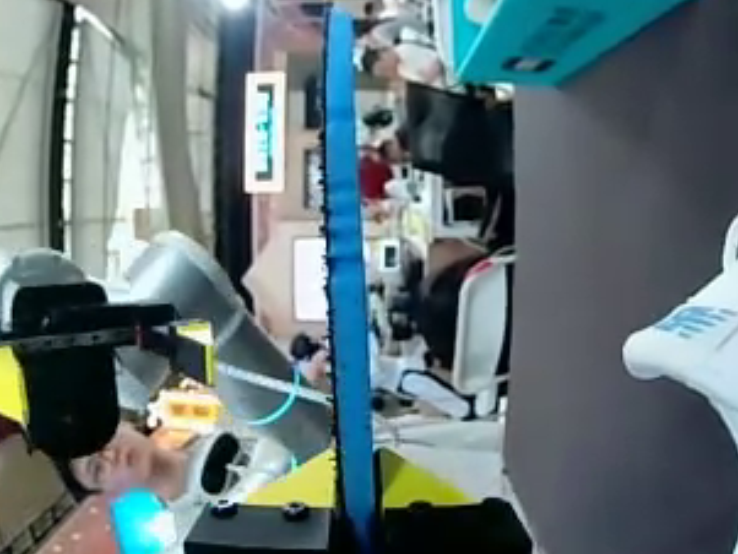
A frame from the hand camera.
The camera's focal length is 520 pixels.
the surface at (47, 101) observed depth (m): 5.296
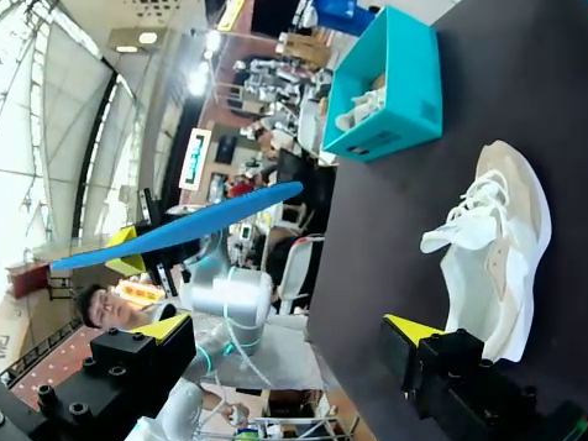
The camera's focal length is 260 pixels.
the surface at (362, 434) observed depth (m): 1.420
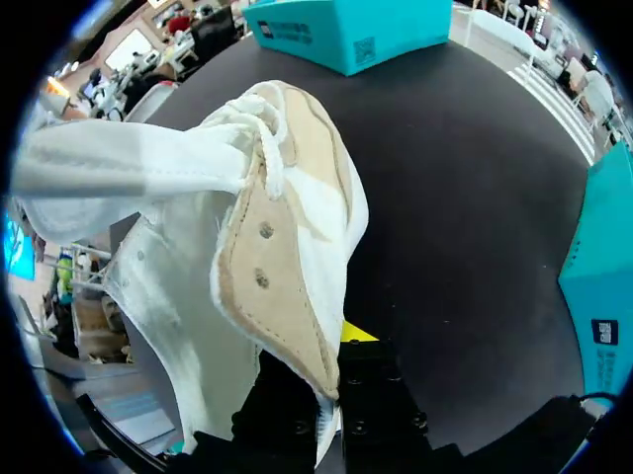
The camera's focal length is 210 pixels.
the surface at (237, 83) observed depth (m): 0.306
